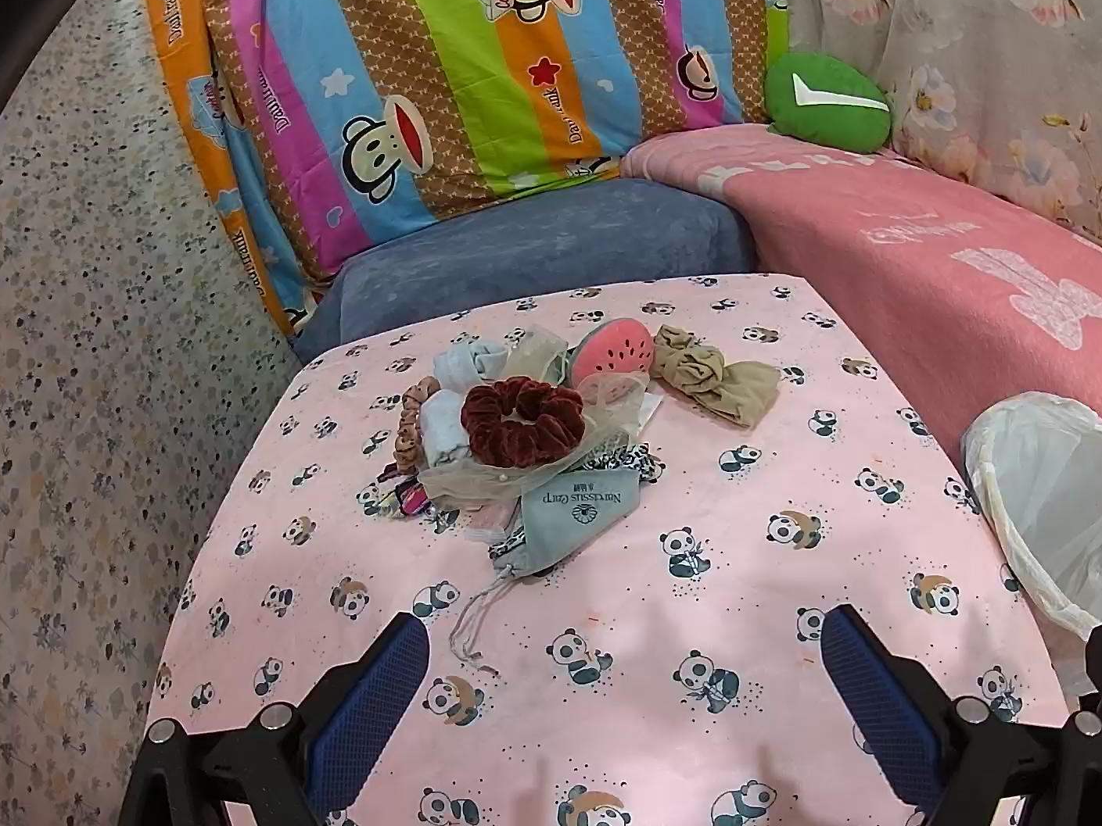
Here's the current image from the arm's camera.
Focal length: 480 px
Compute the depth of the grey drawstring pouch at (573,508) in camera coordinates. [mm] About 294 mm.
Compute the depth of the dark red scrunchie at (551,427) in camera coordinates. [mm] About 301 mm.
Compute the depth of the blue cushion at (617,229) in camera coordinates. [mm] About 743 mm.
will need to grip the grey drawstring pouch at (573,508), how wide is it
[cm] About 4.5 cm.
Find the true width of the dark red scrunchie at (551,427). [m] About 0.077 m.
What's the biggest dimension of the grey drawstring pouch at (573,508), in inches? About 4.2 in.
